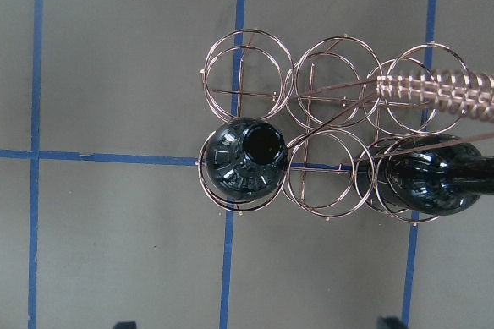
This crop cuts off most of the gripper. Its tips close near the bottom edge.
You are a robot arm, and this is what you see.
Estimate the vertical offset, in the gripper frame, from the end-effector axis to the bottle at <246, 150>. 72 millimetres up.
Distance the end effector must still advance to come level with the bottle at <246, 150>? 82 millimetres in the pointing direction.
